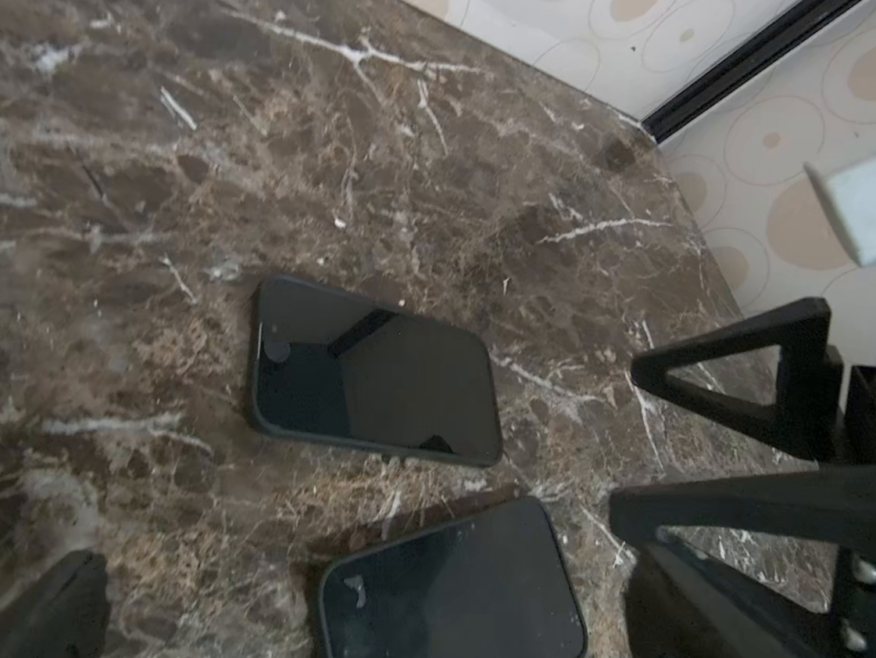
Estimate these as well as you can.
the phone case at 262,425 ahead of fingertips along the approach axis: 4 in
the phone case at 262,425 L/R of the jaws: left
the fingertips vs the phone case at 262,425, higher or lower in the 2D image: lower
